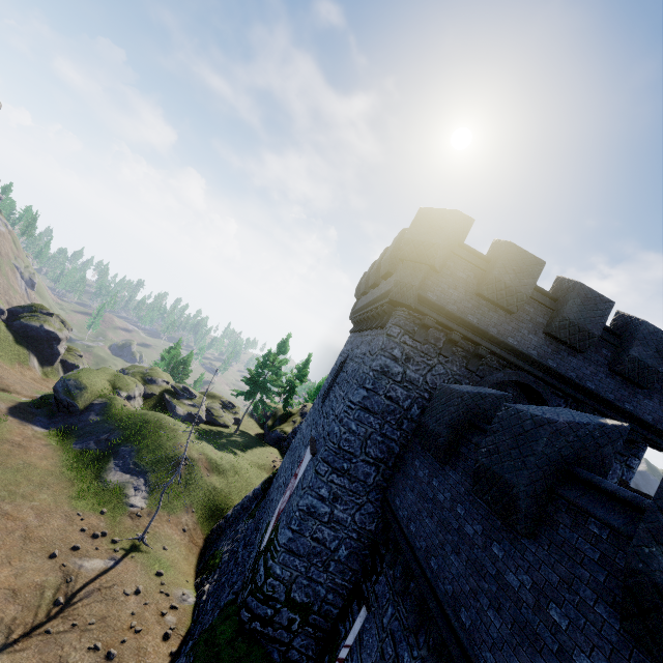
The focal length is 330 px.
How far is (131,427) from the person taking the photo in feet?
75.1

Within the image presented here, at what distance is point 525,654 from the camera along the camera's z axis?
4.31 metres

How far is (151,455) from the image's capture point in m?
20.7

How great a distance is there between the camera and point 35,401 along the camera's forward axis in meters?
24.8

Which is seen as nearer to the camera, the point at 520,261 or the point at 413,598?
the point at 413,598

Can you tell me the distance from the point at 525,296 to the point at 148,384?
3558 cm

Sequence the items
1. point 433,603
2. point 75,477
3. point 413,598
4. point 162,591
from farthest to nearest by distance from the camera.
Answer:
point 75,477 → point 162,591 → point 413,598 → point 433,603

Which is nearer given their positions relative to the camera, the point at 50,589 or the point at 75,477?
the point at 50,589

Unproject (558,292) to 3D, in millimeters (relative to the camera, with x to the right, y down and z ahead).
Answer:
(7460, -1274, 10875)

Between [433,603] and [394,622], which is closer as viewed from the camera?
[433,603]

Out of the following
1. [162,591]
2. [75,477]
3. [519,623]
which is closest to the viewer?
[519,623]

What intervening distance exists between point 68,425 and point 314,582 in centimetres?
2235

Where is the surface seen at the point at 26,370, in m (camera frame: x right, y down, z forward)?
(-31.55, 4.02, 34.28)

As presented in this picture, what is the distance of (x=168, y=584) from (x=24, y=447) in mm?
12730

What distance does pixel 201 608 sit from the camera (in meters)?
13.2

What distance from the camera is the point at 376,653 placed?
306 inches

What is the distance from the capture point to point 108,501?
1741cm

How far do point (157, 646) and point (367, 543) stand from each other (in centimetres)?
835

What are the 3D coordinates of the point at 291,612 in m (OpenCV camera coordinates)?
(-1.23, 8.67, 10.22)

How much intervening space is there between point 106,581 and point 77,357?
126 feet

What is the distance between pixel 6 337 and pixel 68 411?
16418mm

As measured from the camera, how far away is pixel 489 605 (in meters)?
5.13

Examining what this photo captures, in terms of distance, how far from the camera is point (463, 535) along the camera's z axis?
6383mm
